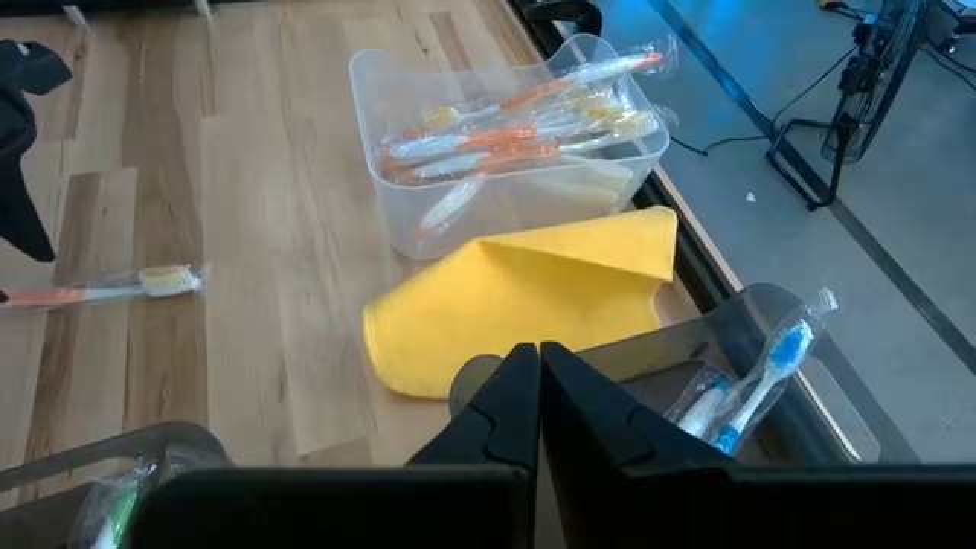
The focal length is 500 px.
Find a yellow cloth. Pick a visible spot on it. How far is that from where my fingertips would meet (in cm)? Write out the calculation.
Where the fingertips would meet: at (545, 359), depth ~ 10.9 cm
Yellow cloth: at (554, 282), depth ~ 32.8 cm
Ahead = object depth - fingertip depth = 32.8 - 10.9 = 21.9 cm
Right of the fingertips ~ 2.7 cm
Down from the fingertips ~ -1.3 cm
Total distance = sqrt(ahead**2 + right**2 + down**2) = sqrt(21.9**2 + 2.7**2 + (-1.3)**2) = 22.1 cm
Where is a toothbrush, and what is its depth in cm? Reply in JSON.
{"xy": [787, 353], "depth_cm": 24.4}
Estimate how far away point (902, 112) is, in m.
2.12
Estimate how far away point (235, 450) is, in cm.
26.7
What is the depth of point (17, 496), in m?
0.20
